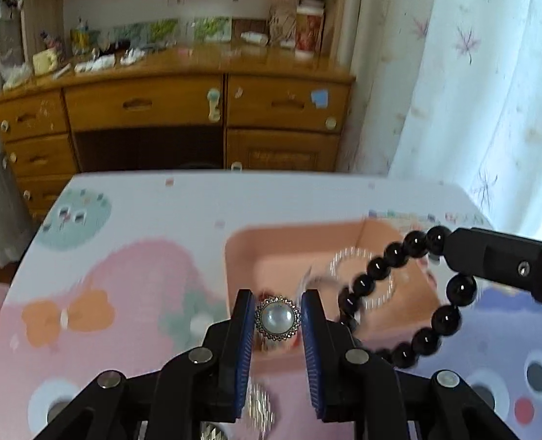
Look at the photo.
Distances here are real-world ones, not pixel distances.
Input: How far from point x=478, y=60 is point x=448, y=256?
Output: 0.479m
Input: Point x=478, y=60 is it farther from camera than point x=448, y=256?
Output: yes
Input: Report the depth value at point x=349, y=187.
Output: 0.424m
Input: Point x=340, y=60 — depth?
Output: 0.846m
